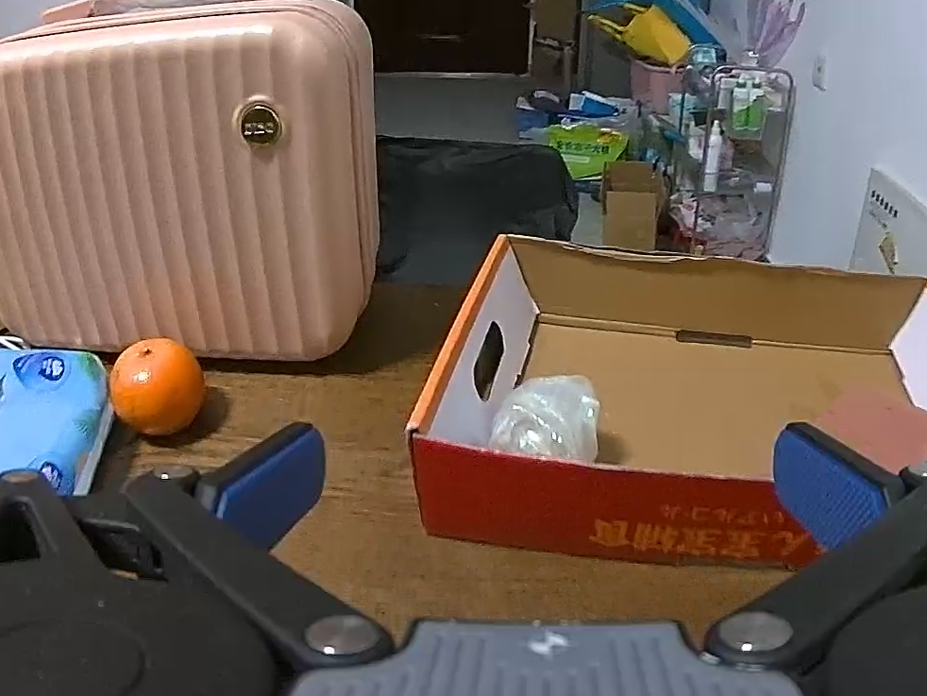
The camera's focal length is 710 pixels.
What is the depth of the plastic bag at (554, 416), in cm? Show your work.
Physical size: about 5.2 cm
Edges: (498, 410), (597, 421)
Size in pixels = sqrt((597 - 498)^2 + (421 - 410)^2) = 100 px
Depth = focal length * physical size / size in pixels = 710 * 5.2 / 100 = 36.9 cm
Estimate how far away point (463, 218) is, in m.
1.248
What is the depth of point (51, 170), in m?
0.369
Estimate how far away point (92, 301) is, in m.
0.415
